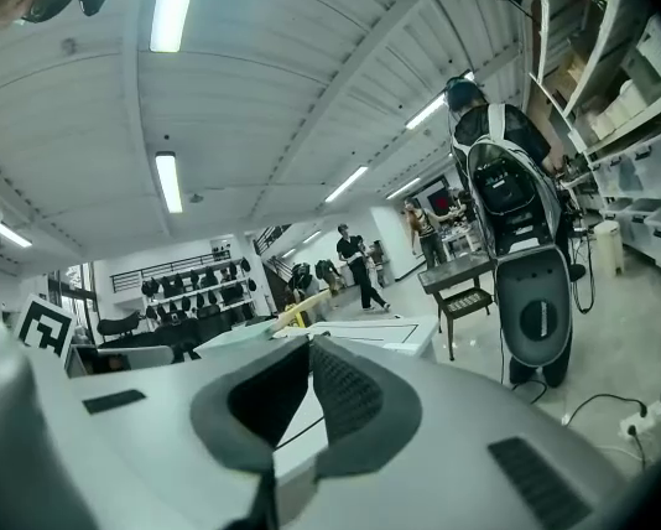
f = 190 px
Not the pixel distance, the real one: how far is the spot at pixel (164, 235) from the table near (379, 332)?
~13.9 ft
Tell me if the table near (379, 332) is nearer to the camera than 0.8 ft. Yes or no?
no
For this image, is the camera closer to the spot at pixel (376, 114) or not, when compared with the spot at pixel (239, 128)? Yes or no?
no
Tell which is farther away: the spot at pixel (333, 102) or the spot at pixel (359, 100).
the spot at pixel (359, 100)
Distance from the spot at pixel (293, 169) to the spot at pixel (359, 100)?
~5.0 ft
